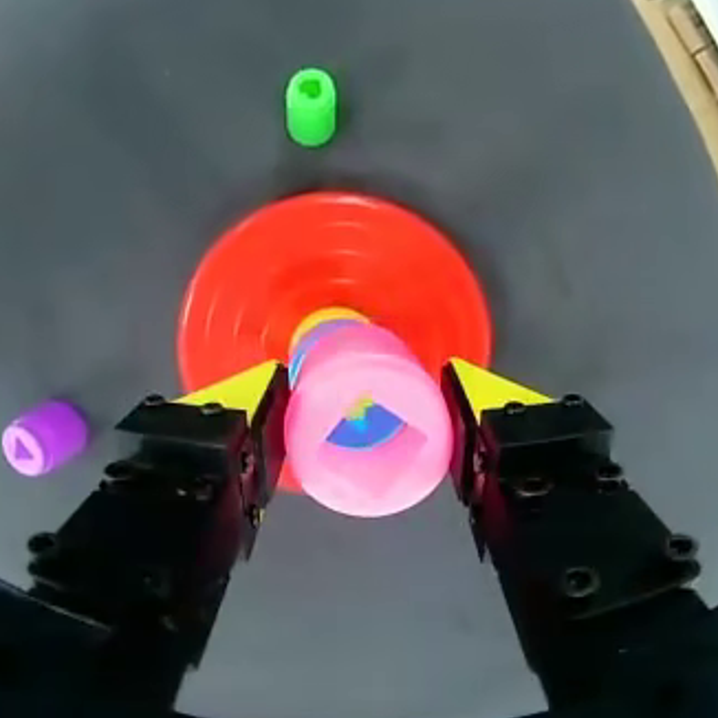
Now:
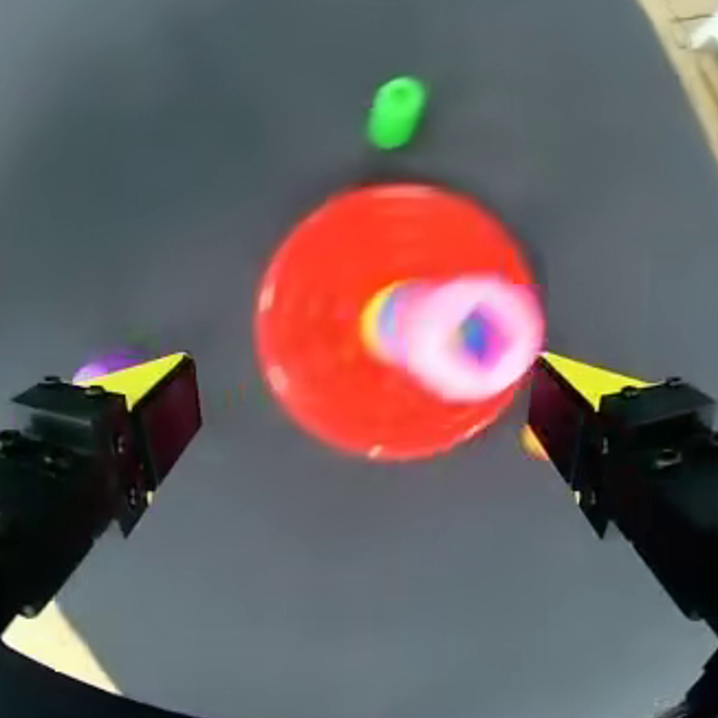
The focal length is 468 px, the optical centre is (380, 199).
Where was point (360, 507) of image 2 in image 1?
[317, 528]
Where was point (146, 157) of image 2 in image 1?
[60, 180]
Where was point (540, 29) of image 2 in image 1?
out of view
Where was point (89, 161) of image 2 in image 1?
[8, 190]
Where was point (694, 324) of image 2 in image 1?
[671, 309]
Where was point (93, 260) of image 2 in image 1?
[22, 294]
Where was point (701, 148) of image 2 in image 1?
[671, 113]
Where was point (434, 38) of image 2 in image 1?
[358, 14]
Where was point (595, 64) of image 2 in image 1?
[545, 27]
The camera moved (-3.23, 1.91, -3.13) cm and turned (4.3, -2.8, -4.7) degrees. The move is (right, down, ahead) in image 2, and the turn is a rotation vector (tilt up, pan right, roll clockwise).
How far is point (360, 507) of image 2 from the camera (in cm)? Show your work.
In image 1: (317, 528)
Lens distortion: too large to triangulate
Depth by eye ≈ 25.3 cm
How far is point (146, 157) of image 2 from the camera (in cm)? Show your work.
In image 1: (60, 180)
Lens distortion: too large to triangulate
Depth by eye ≈ 29.2 cm
